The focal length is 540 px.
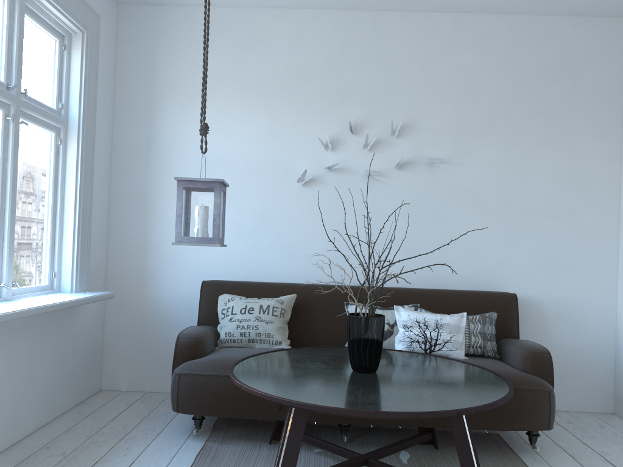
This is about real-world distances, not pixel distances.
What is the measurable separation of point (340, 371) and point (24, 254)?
1.86 metres

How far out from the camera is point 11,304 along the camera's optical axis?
8.58 feet

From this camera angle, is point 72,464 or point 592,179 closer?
point 72,464

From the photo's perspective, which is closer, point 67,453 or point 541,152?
point 67,453

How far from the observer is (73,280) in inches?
130

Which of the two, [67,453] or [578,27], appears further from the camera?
[578,27]

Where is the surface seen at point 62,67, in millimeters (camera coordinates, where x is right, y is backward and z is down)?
(-1512, -3298, -1009)

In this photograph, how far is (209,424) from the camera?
10.6 ft

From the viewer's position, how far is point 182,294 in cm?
389

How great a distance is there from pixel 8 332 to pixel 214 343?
45.7 inches

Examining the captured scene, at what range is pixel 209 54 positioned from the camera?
394 centimetres

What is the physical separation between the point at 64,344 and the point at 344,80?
8.46 ft

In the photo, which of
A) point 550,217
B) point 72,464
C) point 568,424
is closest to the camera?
point 72,464

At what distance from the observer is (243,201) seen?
12.8 feet

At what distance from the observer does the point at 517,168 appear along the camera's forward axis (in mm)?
3855

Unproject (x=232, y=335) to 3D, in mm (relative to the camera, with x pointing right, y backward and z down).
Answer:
(-495, -3364, 636)

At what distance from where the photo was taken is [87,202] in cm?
344

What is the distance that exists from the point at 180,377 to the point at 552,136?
2.99m

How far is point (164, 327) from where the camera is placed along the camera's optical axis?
3.89m

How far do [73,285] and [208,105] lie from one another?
1.57 meters

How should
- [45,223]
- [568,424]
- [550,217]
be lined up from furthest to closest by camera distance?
[550,217]
[568,424]
[45,223]

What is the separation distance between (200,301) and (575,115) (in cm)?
295

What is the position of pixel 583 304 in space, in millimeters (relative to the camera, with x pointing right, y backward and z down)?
(1927, -3812, 504)
